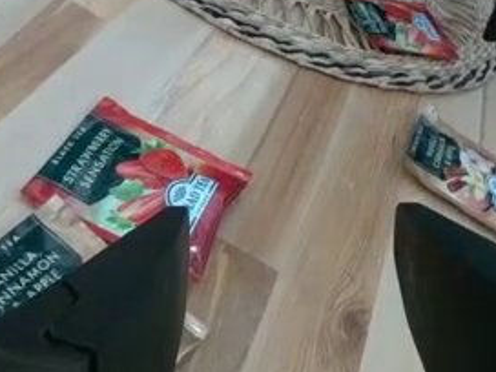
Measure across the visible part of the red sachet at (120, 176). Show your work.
Actual span ≈ 7.3 cm
Edge pixels: (61, 147), (218, 224)
Span in pixels = √((218 - 61)² + (224 - 147)²) = 175 px
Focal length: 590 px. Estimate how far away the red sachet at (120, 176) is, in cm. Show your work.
Distance from the camera = focal length × actual span / span in pixels = 590 × 7.3 / 175 = 24.6 cm
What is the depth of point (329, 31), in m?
0.382
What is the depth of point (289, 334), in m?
0.230
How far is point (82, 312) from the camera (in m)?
0.067
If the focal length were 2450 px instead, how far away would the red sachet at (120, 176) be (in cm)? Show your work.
Distance from the camera = focal length × actual span / span in pixels = 2450 × 7.3 / 175 = 102.2 cm
